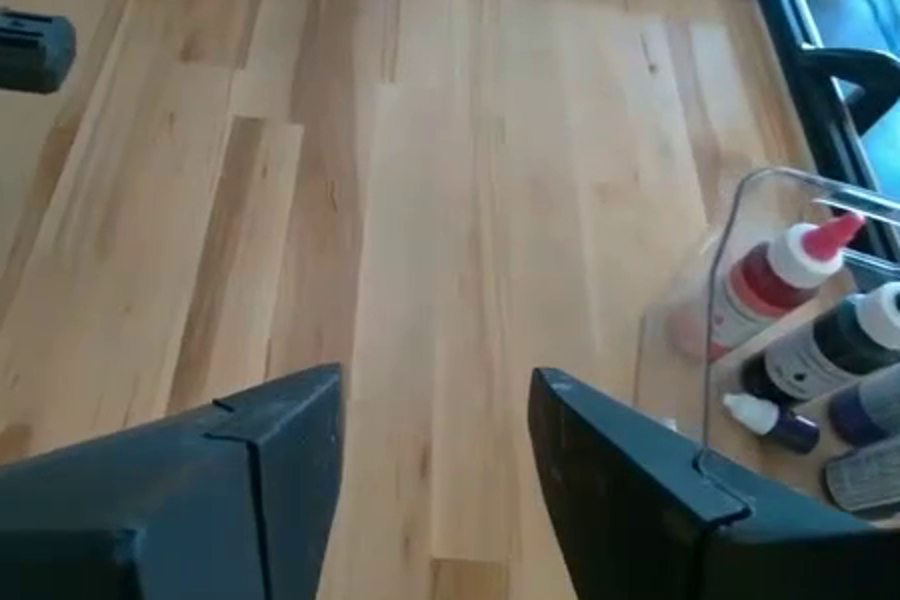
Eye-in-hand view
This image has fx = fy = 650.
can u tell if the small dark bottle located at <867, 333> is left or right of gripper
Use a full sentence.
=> Relative to my fingers, the small dark bottle located at <867, 333> is on my right.
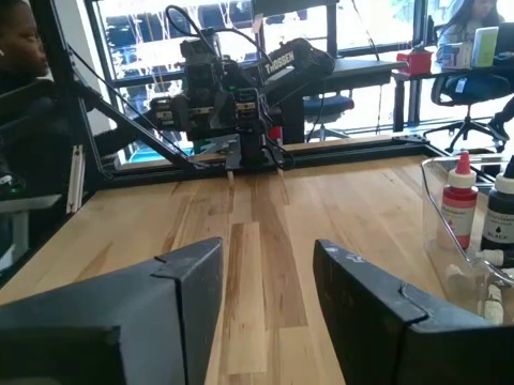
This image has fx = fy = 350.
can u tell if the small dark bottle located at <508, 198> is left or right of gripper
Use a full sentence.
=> Relative to my fingers, the small dark bottle located at <508, 198> is on my right.
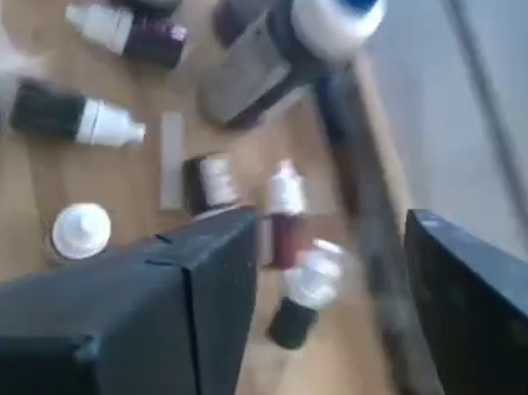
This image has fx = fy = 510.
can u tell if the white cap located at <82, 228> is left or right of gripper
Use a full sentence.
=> Relative to my fingers, the white cap located at <82, 228> is on my left.
